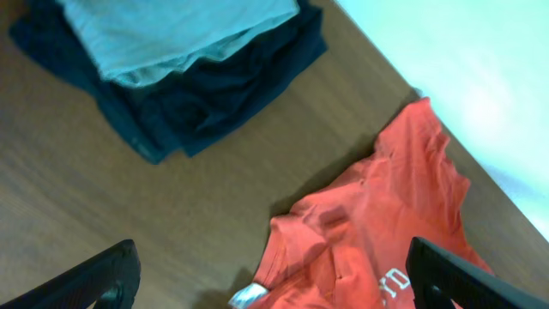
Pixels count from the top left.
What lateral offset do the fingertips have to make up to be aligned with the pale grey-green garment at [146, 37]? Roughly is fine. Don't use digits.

Left: eleven centimetres.

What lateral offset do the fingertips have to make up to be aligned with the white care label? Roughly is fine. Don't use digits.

Left: two centimetres.

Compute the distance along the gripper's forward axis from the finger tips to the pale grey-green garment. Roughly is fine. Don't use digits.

Nineteen centimetres.

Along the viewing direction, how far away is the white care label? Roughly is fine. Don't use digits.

Thirty-two centimetres.

